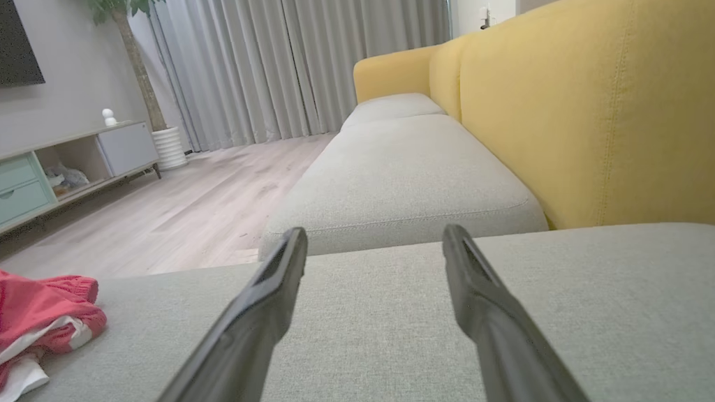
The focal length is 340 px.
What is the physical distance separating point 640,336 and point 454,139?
0.83 m

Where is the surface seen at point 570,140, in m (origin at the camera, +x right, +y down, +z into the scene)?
(0.363, -0.103, 0.570)

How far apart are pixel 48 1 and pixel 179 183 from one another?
61.03 inches

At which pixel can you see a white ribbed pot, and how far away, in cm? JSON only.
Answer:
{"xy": [170, 146], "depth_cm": 314.3}

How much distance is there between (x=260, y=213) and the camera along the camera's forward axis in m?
1.74

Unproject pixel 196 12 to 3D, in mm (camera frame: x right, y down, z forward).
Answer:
(-1577, -1855, 3437)

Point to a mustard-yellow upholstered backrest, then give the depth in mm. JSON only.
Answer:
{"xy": [627, 90], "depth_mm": 464}

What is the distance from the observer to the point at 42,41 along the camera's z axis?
2.37 m

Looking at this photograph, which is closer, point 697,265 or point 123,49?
point 697,265

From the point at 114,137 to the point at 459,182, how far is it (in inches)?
105.29

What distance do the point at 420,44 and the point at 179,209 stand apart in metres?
2.65

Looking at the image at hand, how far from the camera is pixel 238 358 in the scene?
6.6 centimetres

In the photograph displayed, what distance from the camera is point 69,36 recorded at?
101.34 inches

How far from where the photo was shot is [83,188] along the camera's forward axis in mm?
2301

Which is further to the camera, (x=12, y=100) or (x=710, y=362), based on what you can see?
(x=12, y=100)

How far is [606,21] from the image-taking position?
0.48m

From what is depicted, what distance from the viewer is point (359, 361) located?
272 millimetres

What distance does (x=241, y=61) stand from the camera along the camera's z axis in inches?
140.42

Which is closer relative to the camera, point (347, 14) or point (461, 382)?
point (461, 382)
